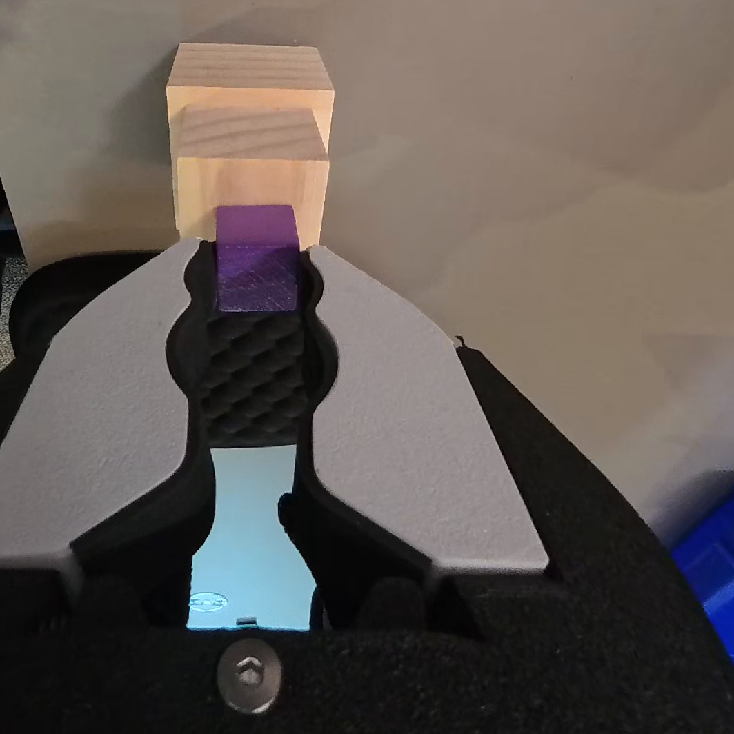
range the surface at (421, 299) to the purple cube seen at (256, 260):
17.2 centimetres.
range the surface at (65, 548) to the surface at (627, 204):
27.7 centimetres.
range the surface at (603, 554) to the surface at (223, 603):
48.7 centimetres.
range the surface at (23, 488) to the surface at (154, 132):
17.9 centimetres.
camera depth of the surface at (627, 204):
27.3 centimetres.
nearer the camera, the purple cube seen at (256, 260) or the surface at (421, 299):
The purple cube seen at (256, 260).
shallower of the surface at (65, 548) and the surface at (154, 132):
The surface at (65, 548).
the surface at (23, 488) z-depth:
6.5 centimetres.
